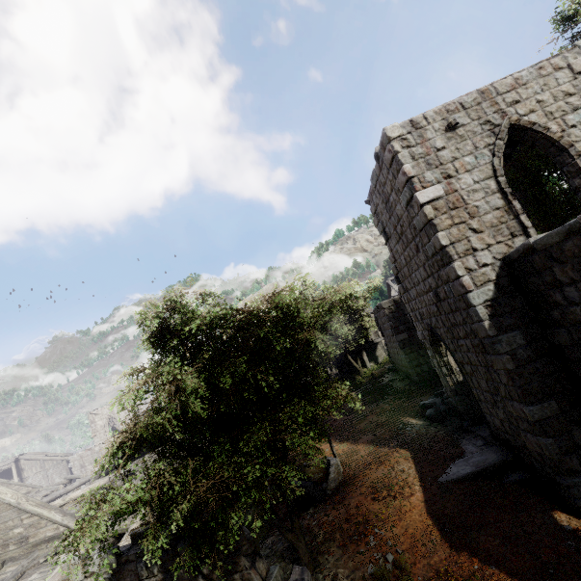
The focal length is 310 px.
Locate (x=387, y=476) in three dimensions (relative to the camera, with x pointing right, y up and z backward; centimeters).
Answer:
(311, -594, -968)

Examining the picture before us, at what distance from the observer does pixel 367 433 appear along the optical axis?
1393cm

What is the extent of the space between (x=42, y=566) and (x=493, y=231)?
17.7 metres

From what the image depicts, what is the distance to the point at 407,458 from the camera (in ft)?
33.5

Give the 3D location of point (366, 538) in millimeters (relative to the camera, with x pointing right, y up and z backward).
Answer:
(2001, -6508, -7947)

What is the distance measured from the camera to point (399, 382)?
19314 mm

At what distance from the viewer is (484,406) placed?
9481 millimetres

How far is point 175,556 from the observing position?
6507mm

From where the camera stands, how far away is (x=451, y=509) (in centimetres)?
781

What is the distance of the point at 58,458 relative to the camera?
4590 centimetres

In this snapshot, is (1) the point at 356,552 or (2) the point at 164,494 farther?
(1) the point at 356,552

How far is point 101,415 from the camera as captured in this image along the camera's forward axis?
41.9 meters

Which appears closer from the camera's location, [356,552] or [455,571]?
[455,571]

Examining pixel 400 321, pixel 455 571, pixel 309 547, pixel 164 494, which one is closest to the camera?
pixel 164 494

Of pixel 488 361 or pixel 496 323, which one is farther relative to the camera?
pixel 488 361

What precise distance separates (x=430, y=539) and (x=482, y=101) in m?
11.3

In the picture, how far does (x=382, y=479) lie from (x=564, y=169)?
10197mm

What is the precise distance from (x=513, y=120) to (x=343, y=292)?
20.9ft

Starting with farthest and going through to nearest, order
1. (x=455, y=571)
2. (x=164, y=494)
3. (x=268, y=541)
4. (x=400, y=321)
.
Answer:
(x=400, y=321)
(x=268, y=541)
(x=455, y=571)
(x=164, y=494)

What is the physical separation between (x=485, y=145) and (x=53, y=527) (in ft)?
62.8

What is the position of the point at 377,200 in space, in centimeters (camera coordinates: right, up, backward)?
(326, 334, -1157)

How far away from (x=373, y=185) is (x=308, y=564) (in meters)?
11.5

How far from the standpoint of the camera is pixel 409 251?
10.5 metres
